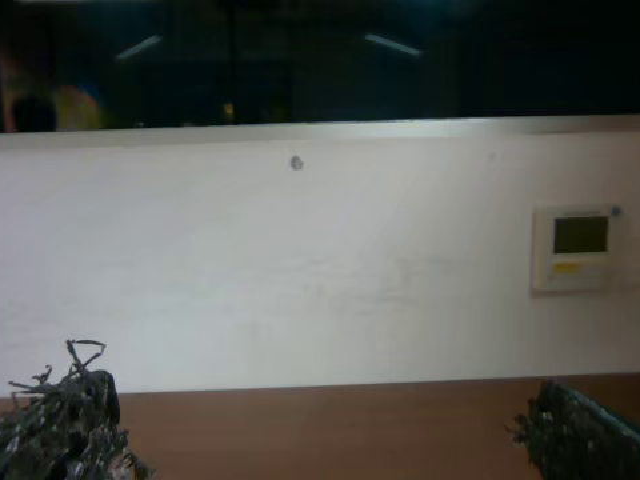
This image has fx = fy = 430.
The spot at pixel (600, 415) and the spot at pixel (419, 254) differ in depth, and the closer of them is the spot at pixel (600, 415).
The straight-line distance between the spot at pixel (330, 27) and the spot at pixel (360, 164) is 8.4 in.
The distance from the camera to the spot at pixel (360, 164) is 24.3 in.
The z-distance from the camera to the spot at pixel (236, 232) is 24.8 in.
